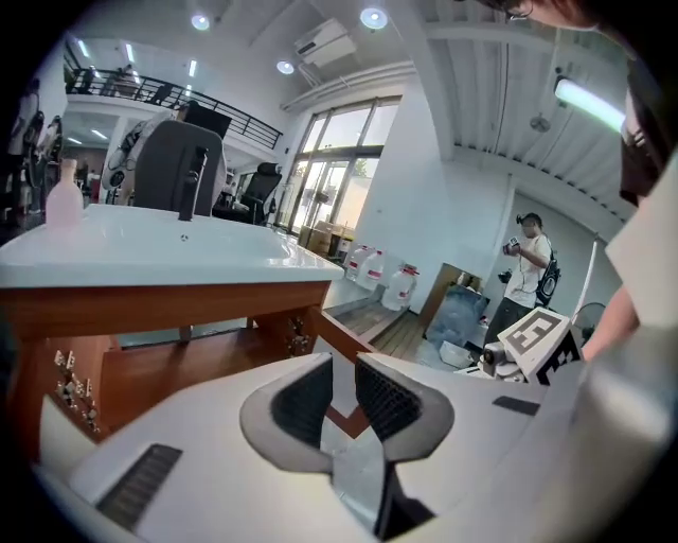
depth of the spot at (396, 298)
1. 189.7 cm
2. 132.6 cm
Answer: 1
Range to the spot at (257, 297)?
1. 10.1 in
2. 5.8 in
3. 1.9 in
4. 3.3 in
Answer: 1
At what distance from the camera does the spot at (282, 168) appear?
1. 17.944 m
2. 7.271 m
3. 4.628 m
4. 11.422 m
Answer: 3
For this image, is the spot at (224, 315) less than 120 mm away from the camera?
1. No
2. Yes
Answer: 1
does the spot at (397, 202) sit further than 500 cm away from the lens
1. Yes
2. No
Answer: 2
